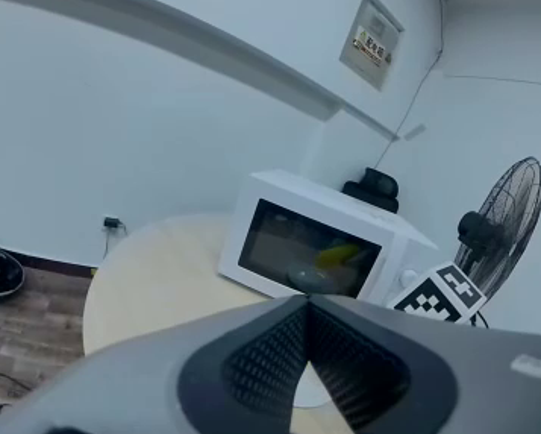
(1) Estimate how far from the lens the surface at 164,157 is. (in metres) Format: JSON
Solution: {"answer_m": 1.140}
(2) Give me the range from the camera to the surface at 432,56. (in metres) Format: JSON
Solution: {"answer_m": 1.384}
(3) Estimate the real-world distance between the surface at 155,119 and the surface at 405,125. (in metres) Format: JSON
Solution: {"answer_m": 1.764}
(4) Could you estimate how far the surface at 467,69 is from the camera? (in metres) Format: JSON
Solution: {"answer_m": 1.159}
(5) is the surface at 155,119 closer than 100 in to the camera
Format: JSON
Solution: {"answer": true}
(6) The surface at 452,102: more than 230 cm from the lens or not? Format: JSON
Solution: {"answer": false}
